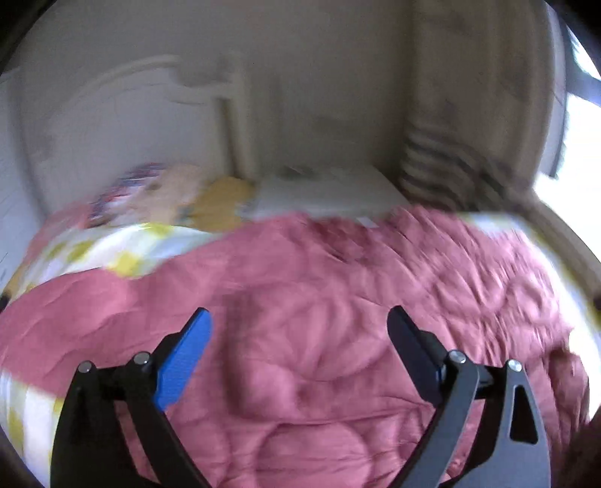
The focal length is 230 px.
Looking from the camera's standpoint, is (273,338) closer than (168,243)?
Yes

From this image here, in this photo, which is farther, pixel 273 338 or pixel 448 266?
pixel 448 266

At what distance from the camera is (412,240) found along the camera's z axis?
260mm

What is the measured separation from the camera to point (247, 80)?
30.04 inches

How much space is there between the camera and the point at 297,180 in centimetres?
91.4

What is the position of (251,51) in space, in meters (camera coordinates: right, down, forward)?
(-0.202, -0.806, 0.685)

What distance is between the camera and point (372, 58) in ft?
2.370

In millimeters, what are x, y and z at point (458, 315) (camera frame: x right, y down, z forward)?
(148, 64, 173)

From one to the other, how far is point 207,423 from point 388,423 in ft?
0.417

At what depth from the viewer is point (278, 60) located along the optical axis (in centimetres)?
72.3

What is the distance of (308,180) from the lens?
2.974ft

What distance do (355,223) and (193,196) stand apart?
0.758 metres

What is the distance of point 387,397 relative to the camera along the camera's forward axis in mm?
131

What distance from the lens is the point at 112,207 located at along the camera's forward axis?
59.6 centimetres

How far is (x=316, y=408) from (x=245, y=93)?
1.038m

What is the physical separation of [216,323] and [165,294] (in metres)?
0.071

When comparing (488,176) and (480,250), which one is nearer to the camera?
(480,250)
